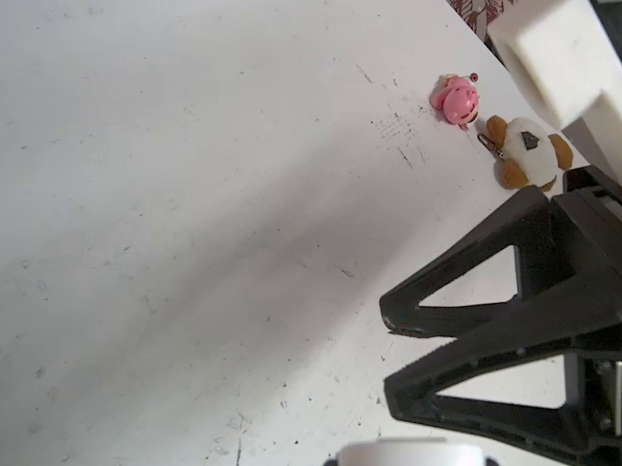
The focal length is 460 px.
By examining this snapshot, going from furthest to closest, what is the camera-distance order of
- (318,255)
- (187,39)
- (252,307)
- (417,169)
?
1. (417,169)
2. (187,39)
3. (318,255)
4. (252,307)

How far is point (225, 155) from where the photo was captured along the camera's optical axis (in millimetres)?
327

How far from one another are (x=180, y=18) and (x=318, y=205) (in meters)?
0.17

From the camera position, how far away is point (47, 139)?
289 mm

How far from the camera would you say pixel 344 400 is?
282 millimetres

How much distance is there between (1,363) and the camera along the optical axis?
237 mm

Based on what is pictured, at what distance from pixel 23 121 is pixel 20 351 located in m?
0.12

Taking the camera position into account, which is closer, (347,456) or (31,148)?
(347,456)

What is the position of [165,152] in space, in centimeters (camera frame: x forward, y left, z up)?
(31.2, 8.5, 4.7)

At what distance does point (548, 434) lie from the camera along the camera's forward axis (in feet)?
0.46

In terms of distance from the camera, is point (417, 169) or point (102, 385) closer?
point (102, 385)

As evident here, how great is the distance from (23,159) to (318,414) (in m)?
0.20

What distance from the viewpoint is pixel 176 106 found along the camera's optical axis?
1.083ft

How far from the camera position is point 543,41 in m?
0.11

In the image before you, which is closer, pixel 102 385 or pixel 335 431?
pixel 102 385

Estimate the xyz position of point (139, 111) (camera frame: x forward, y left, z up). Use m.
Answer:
(0.318, 0.103, 0.072)

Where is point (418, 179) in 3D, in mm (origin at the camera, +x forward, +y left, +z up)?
(391, -95, 44)

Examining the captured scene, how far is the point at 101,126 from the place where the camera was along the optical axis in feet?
1.00

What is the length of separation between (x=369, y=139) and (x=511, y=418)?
0.28 metres

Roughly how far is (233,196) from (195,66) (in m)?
0.10

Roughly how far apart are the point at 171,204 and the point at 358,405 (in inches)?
6.22

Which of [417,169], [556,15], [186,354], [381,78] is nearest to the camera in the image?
[556,15]

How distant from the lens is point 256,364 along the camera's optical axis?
0.899 feet
